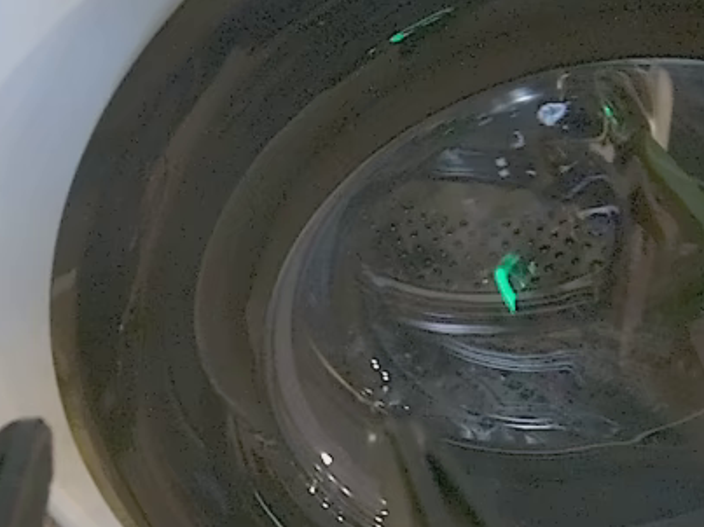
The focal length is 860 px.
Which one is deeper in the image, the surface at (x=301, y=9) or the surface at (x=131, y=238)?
the surface at (x=131, y=238)
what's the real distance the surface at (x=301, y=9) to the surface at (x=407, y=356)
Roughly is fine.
20 centimeters
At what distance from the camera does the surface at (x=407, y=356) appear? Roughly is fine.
44 centimeters
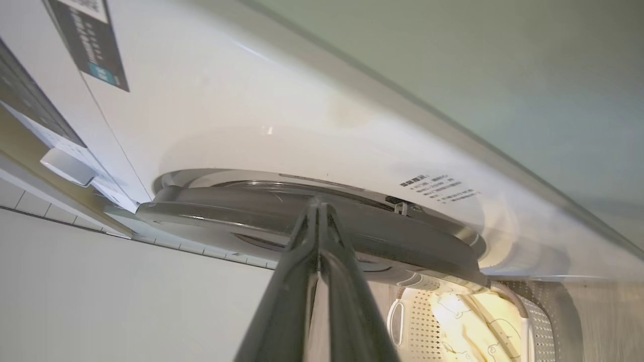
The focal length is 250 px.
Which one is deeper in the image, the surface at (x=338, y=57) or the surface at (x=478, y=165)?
the surface at (x=478, y=165)
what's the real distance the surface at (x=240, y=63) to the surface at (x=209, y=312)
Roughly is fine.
97 centimeters
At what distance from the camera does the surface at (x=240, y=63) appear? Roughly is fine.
9 centimeters
